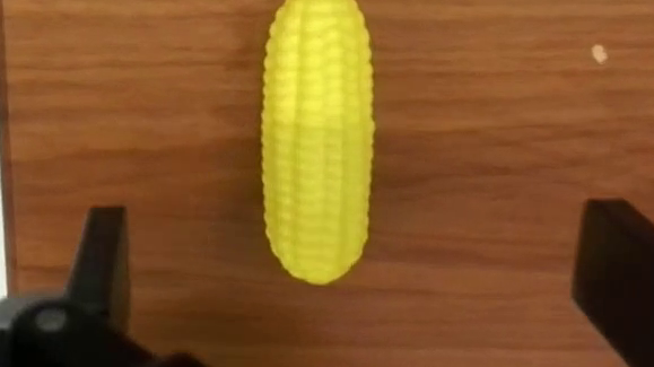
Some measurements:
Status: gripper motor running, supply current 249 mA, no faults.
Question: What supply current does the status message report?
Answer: 249 mA

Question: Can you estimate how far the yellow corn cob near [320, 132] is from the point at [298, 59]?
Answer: Approximately 2.1 cm

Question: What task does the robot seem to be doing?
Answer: It seems to be lining up its open gripper to pick up the toy corn cob.

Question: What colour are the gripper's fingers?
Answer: Black

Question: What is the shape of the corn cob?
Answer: It is long and rounded, with a bumpy surface and a blunt, rounded end.

